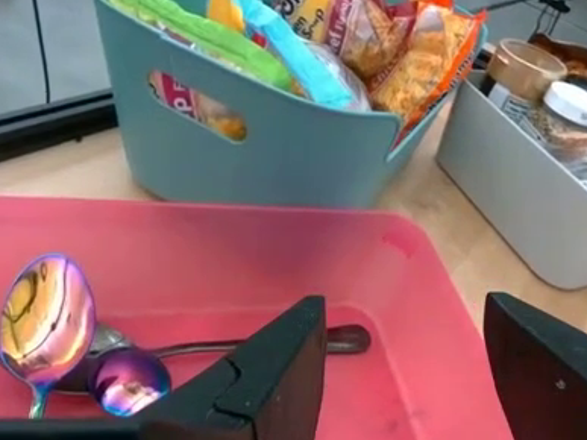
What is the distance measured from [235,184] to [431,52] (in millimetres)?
200

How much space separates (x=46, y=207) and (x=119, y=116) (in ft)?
0.31

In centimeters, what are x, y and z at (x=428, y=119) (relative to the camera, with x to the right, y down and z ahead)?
(9.5, -7.1, 33.6)

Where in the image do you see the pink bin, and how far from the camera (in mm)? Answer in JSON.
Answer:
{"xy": [170, 217], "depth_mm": 232}

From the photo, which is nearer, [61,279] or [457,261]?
[61,279]

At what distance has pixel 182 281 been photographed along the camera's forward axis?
260 millimetres

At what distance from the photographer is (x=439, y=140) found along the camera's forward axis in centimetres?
46.9

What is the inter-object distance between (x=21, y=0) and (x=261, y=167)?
2.57 m

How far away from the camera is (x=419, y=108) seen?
0.37 meters

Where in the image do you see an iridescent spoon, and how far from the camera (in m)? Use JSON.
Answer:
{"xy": [46, 317], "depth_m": 0.211}

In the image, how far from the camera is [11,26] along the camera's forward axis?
2140 millimetres

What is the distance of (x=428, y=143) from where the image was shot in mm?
462

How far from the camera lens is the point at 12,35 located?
6.858 ft

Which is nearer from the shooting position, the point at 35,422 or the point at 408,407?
the point at 35,422

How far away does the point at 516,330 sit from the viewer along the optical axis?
0.08 m

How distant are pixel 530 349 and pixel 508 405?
1.7cm

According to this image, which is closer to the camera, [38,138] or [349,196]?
[349,196]

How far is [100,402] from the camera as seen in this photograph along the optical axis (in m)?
0.22

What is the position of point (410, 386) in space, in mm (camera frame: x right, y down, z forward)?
(62, 88, 253)
